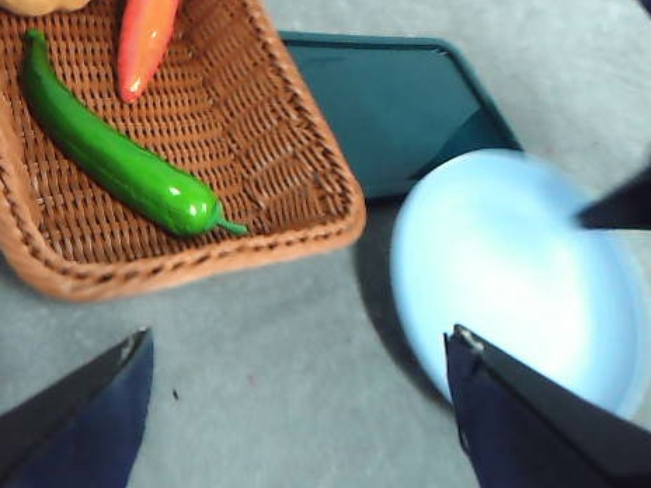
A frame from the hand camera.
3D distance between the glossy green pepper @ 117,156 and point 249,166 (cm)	9.3
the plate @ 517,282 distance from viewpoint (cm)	49.6
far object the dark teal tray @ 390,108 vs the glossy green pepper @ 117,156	dark teal tray
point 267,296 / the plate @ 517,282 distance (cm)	21.5
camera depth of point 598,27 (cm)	85.7
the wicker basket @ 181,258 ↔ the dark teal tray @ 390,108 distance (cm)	30.1
